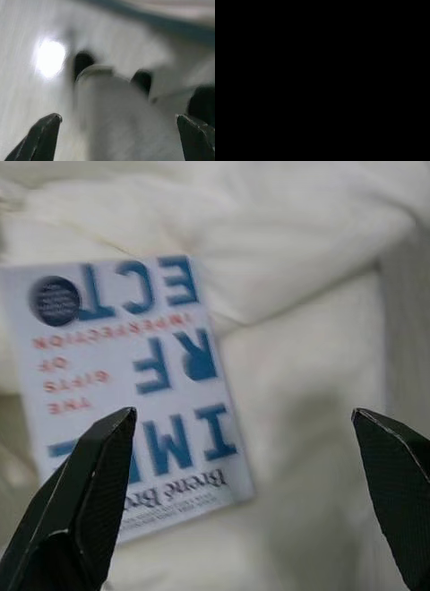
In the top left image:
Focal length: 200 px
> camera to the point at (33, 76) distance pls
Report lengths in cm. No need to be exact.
59 centimetres
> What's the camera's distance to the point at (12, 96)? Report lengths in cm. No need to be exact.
59 centimetres
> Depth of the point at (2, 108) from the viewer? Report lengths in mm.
586 millimetres
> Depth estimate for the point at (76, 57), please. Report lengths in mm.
605 millimetres
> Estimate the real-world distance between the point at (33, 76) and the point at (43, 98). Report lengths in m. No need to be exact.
0.07 metres
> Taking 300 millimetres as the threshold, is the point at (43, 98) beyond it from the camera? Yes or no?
Yes
